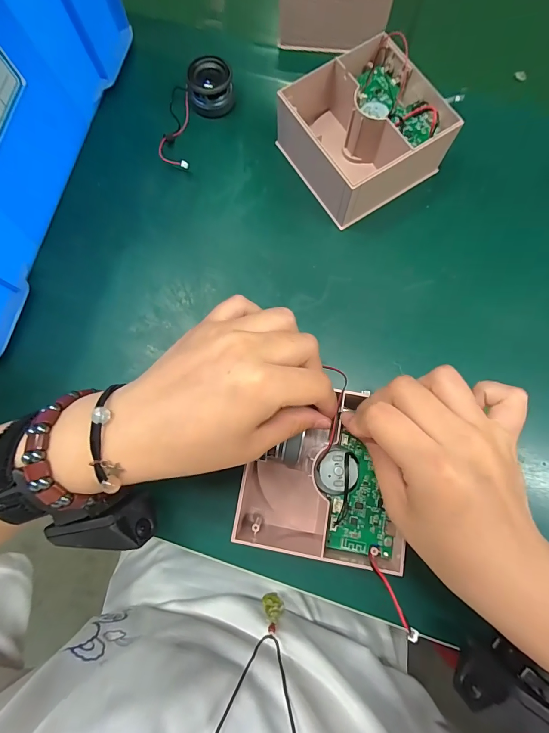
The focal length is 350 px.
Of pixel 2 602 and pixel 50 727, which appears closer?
pixel 50 727

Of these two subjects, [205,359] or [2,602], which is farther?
[2,602]

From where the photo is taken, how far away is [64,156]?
290mm

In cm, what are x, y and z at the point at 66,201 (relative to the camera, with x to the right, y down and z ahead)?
(-17.9, -14.2, 29.8)

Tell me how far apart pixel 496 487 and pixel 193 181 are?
12.28 inches

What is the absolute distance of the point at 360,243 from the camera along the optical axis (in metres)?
0.29

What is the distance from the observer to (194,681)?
207 mm

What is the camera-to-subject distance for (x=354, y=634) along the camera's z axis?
33.9 cm

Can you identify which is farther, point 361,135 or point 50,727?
point 361,135

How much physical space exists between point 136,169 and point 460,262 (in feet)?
0.95

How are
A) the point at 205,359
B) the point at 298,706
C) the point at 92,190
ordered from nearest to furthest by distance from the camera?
the point at 205,359 < the point at 298,706 < the point at 92,190

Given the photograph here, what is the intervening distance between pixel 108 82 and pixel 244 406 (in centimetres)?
33.4

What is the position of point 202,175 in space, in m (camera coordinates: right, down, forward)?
(-0.062, -0.166, 0.302)

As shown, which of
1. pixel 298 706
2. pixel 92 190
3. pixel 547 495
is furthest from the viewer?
pixel 92 190

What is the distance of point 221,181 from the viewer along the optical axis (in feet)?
0.99

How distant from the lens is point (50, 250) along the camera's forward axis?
0.954 feet

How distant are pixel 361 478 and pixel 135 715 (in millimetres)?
173

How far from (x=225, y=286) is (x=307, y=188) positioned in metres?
0.11

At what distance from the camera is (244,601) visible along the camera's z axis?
0.32 metres

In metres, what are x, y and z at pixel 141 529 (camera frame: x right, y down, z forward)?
(-0.079, 0.097, 0.207)

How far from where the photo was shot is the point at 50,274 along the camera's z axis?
0.28 metres

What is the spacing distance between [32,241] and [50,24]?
5.94 inches

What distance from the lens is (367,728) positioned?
0.668 ft
